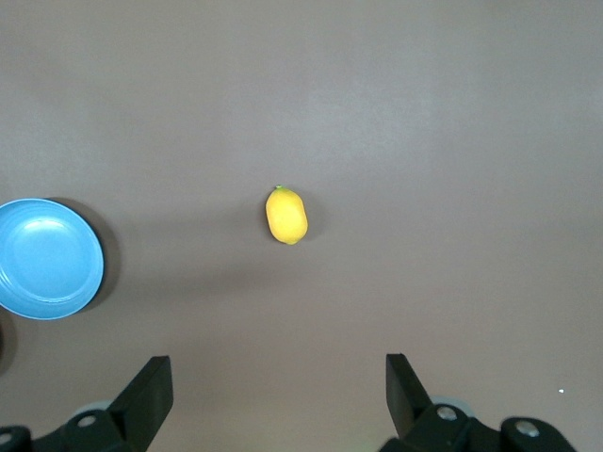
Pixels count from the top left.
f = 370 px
Right now, the small oval yellow lemon is 15.1 inches from the gripper tips.
